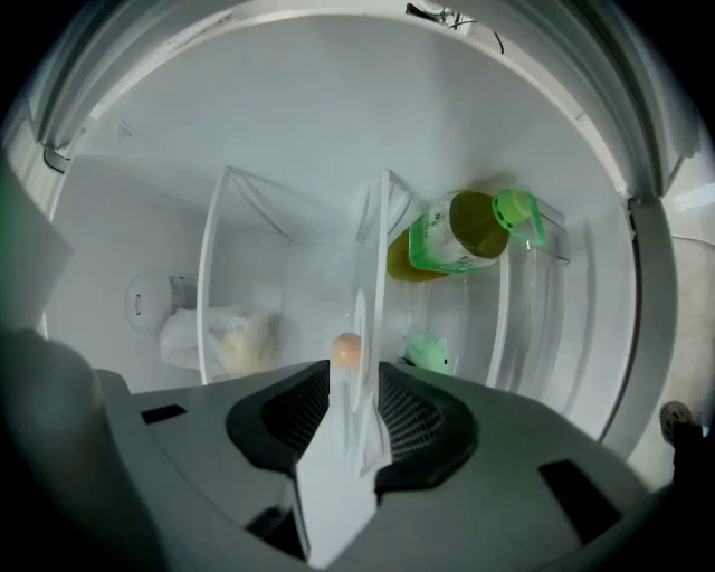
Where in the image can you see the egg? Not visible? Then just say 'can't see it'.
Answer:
<348, 350>
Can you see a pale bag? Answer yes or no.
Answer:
Yes
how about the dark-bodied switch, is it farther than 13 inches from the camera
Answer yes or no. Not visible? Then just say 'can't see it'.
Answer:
can't see it
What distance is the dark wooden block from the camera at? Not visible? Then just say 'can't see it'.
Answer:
can't see it
